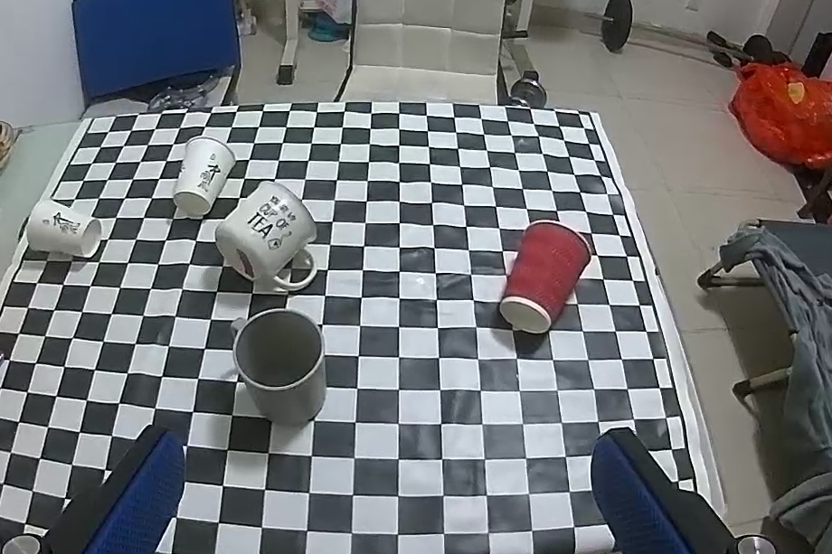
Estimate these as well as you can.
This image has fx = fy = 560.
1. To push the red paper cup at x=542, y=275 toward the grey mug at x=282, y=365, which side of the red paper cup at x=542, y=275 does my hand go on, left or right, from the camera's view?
Right
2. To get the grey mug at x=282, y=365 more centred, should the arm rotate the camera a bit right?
No
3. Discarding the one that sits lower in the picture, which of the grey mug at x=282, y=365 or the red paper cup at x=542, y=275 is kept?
The red paper cup
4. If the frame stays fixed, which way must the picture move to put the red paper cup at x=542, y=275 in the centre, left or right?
Left
